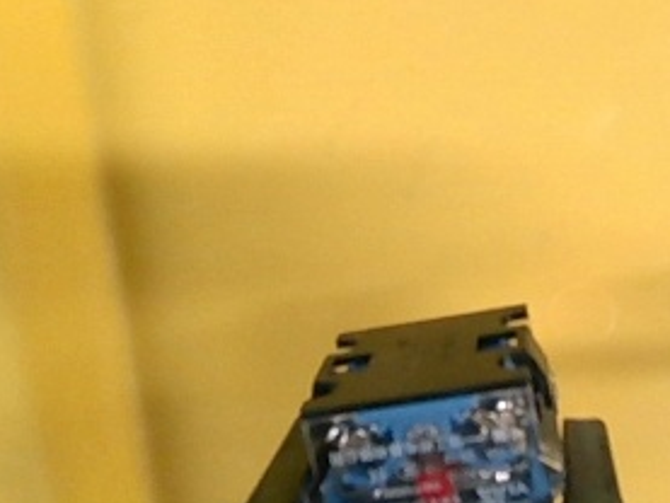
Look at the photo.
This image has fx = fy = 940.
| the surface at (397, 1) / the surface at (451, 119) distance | 2.9 centimetres |
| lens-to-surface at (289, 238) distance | 22.3 centimetres |
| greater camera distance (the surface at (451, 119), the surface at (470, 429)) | The surface at (451, 119) |
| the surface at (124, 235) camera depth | 22.6 centimetres |
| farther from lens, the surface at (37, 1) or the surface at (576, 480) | The surface at (37, 1) |
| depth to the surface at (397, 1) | 20.3 centimetres |
